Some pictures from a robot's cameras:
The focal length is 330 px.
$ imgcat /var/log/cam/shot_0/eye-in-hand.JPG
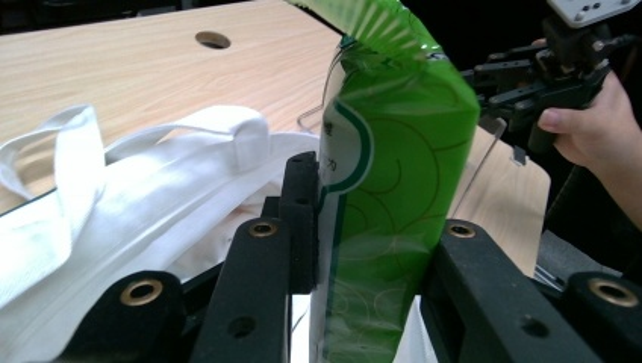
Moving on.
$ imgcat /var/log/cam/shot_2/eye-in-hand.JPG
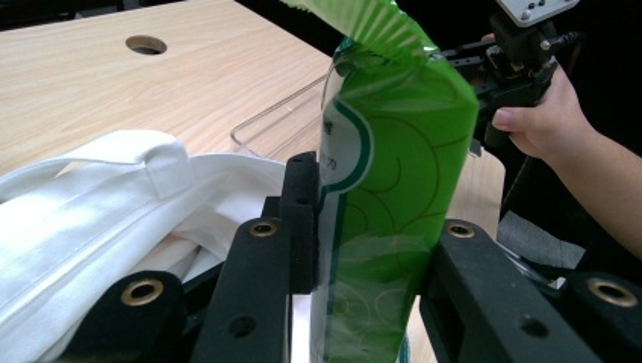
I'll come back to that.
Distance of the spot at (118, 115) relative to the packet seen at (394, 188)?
Around 0.357 meters.
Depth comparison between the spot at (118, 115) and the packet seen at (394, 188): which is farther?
The spot at (118, 115).
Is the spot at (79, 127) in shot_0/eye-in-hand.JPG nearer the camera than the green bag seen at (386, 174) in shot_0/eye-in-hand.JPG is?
No.
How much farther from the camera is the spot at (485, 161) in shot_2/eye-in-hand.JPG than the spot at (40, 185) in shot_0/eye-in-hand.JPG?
0.275 meters.
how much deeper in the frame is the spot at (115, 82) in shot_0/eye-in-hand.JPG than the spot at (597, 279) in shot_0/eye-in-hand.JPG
Around 0.291 meters.
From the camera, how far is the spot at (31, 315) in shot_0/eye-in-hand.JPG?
Around 0.144 meters.
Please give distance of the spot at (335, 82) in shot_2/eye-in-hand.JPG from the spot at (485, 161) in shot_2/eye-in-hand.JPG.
Around 0.534 meters.
